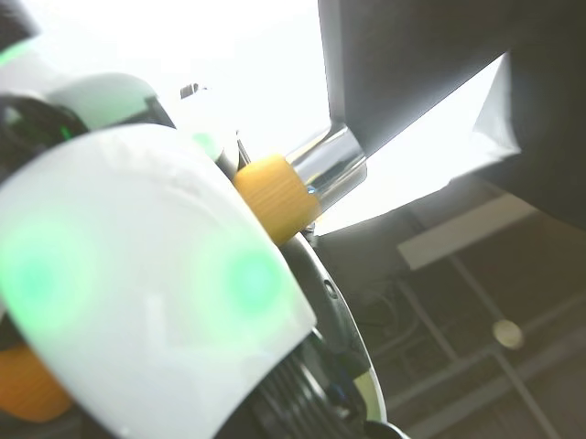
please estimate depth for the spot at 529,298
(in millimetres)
Roughly 2198 mm

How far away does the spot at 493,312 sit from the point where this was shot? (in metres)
Roughly 2.171 m

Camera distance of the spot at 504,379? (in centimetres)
Roughly 203.4 cm

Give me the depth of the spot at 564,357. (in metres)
Roughly 2.045 m

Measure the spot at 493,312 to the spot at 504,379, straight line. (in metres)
Roughly 0.456 m

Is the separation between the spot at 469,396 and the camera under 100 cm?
No

